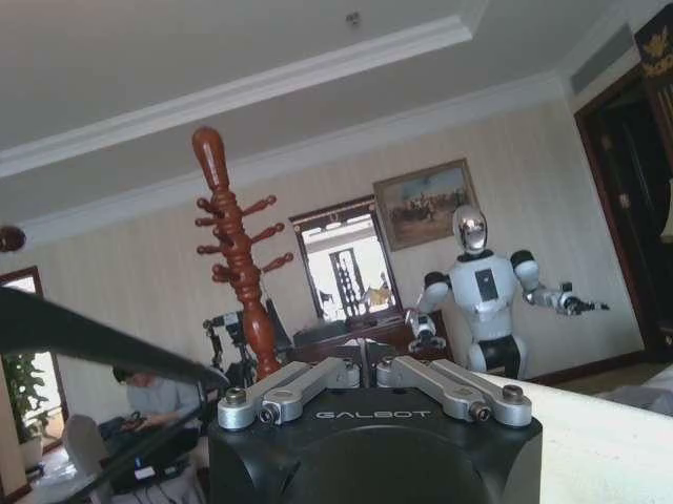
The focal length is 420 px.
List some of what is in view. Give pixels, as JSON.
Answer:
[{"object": "thin black bar", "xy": [95, 339]}]

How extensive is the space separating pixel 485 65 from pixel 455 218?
1.76 meters

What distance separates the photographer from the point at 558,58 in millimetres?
3249

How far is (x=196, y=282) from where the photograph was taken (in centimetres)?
364.0

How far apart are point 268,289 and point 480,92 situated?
2470mm

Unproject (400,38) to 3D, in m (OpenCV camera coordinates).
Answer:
(0.380, -1.364, 2.556)

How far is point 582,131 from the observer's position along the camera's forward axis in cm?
338.4

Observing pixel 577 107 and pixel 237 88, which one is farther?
pixel 577 107

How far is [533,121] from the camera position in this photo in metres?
3.49

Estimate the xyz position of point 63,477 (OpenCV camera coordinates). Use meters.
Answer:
(-1.917, 1.533, 2.859)

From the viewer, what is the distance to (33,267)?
12.321 ft

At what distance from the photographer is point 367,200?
3507 mm

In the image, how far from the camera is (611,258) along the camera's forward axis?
338.5 cm

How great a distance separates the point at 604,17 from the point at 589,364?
257.5cm

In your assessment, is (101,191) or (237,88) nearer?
(237,88)

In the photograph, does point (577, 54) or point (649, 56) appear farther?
point (577, 54)

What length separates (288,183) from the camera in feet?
11.87

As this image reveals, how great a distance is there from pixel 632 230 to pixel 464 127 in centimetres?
156.1
